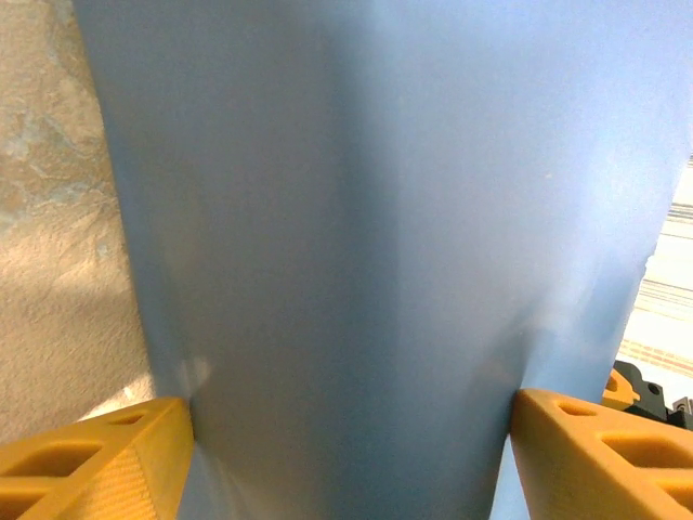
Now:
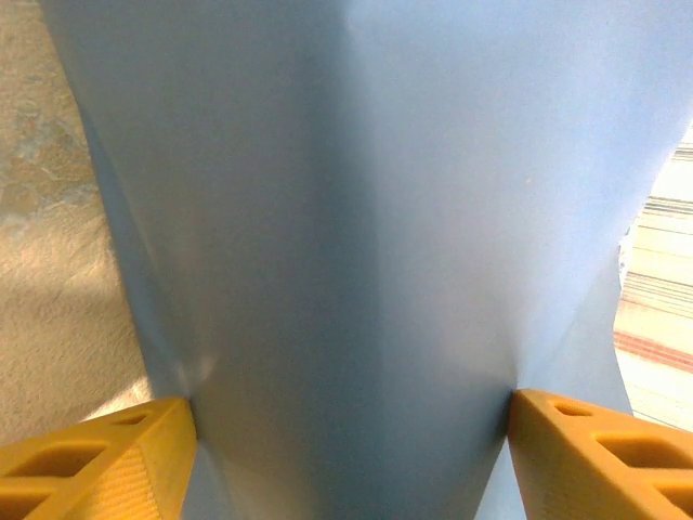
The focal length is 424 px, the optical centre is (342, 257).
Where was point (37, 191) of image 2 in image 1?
[26, 189]
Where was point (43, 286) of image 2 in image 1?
[32, 285]
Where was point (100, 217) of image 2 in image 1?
[90, 215]
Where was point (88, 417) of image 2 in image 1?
[77, 418]
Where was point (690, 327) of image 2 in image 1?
out of view
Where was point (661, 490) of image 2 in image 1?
on the gripper
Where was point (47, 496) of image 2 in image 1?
on the gripper
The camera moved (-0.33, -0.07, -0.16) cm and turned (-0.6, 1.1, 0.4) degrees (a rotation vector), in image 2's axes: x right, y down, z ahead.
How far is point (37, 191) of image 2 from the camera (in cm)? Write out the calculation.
Same point in image 1: (26, 189)
Lens distortion: small
Corrected for the turn = (26, 189) rotated by (0.6, -1.1, -0.4) degrees = (12, 186)
Parallax in x = 12 - 37 = -25 px
Pixels from centre = 12 - 342 = -330 px
Depth = (focal length * move right - pixels from centre * move ahead) / parallax = (424 * (-0.33) - (-330) * (-0.16)) / (-25) = (-139.92 - 52.8) / (-25) = -192.72 / (-25) = 7.7 cm
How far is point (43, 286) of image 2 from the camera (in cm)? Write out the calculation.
Same point in image 1: (32, 285)
Lens distortion: small
Corrected for the turn = (32, 285) rotated by (0.6, -1.1, -0.4) degrees = (20, 283)
Parallax in x = 20 - 43 = -23 px
Pixels from centre = 20 - 342 = -322 px
Depth = (focal length * move right - pixels from centre * move ahead) / parallax = (424 * (-0.33) - (-322) * (-0.16)) / (-23) = (-139.92 - 51.52) / (-23) = -191.44 / (-23) = 8.3 cm
